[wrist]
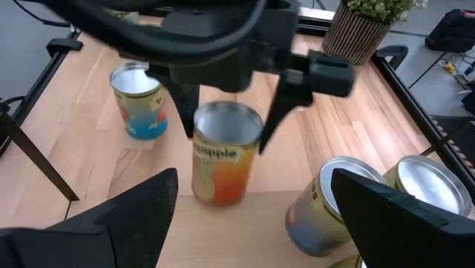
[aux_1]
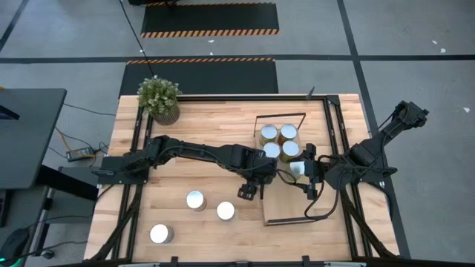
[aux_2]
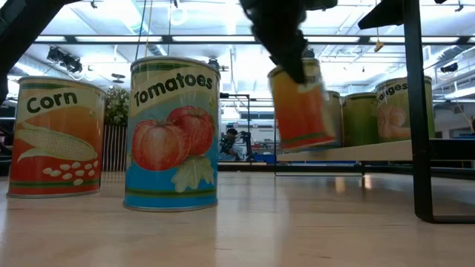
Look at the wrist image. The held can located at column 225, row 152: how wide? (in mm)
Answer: 61
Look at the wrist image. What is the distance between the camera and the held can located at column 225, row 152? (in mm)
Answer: 220
